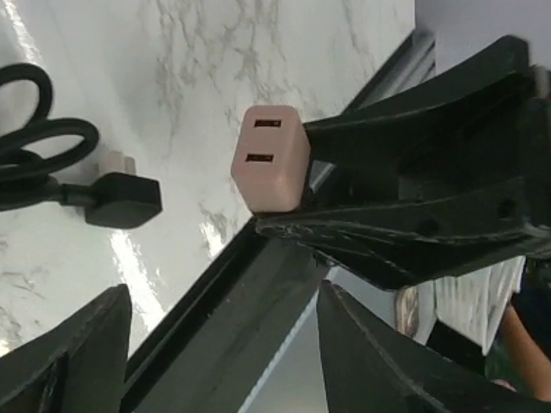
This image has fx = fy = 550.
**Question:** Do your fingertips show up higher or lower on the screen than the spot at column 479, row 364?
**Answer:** higher

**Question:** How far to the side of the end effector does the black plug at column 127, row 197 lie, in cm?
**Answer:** 4.9 left

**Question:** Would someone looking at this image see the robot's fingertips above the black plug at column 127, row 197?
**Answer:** no

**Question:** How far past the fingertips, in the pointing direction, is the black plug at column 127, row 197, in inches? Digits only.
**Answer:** 4.3

